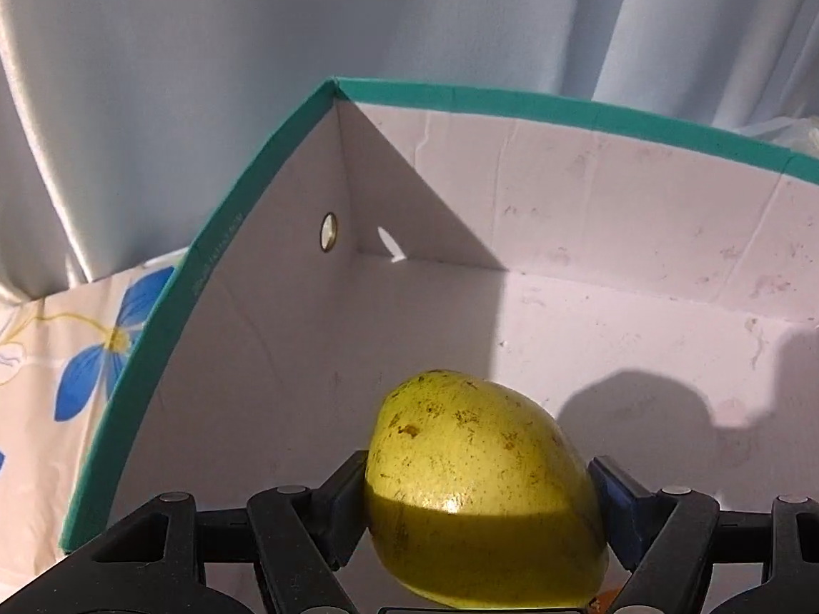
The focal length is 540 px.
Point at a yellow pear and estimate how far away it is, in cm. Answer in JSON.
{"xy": [481, 504], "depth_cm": 10.6}
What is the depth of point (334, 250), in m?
0.254
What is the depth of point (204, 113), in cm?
23.2
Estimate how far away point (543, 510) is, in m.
0.107
